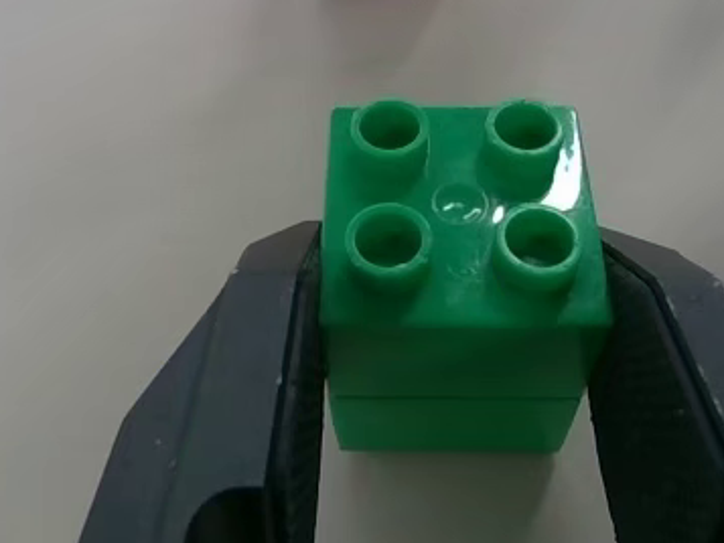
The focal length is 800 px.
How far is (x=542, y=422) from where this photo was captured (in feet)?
0.323

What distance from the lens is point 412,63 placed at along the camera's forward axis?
0.164 m

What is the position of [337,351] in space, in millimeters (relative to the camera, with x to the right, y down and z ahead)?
(-2, 8, 84)

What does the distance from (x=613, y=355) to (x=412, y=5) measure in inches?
4.54

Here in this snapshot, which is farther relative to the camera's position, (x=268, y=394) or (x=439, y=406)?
(x=439, y=406)

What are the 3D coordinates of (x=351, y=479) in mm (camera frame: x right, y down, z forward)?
(-1, 28, 110)

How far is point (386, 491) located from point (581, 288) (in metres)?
0.045

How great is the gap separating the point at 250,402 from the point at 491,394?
0.122 ft

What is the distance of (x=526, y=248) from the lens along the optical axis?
8.2cm

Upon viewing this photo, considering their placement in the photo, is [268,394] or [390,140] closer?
[268,394]

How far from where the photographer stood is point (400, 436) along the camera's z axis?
101 mm

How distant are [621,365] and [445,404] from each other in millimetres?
24

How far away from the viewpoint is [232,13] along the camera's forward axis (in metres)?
0.179

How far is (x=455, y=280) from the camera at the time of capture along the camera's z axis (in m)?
0.080

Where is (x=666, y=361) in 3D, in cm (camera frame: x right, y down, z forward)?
(2.6, 0.8, 6.7)

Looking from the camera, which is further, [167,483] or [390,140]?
[390,140]

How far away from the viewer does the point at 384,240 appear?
8.2 cm

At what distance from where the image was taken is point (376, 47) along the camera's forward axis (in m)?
0.167

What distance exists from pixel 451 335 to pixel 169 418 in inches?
1.13

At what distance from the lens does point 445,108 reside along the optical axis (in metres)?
0.091
